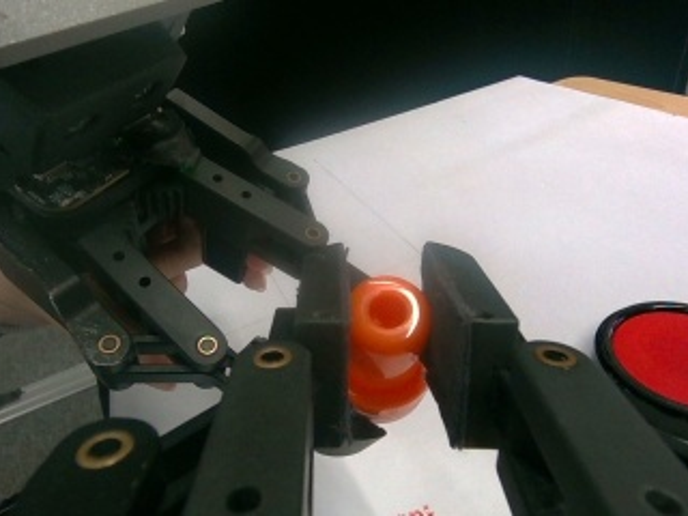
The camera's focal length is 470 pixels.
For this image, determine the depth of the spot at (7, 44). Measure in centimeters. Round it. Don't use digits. seven centimetres
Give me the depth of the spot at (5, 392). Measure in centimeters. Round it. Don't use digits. one hundred twenty-two centimetres
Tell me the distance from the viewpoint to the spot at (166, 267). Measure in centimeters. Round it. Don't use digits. seventeen centimetres
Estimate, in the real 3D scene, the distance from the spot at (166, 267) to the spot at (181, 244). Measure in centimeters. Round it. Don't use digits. one centimetre
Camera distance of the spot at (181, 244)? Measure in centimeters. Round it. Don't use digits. seventeen centimetres
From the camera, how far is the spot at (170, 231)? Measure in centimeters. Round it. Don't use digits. sixteen centimetres
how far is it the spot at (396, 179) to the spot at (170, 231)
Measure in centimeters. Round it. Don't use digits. twenty-seven centimetres
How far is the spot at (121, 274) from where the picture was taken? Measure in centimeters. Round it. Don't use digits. eleven centimetres
